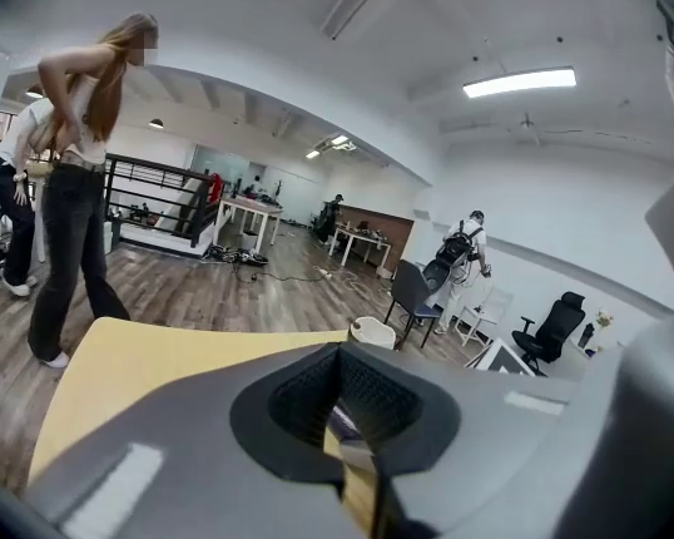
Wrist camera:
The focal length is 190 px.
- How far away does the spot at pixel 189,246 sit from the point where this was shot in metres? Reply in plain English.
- Estimated at 2.06 meters.
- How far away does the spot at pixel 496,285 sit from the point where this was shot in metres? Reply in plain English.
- Estimated at 2.49 meters.
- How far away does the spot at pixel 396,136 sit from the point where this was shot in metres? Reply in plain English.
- Estimated at 2.58 meters.
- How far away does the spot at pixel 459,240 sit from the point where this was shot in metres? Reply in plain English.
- Estimated at 2.00 meters.
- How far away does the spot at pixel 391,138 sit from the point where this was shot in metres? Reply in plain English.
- Estimated at 2.56 meters.
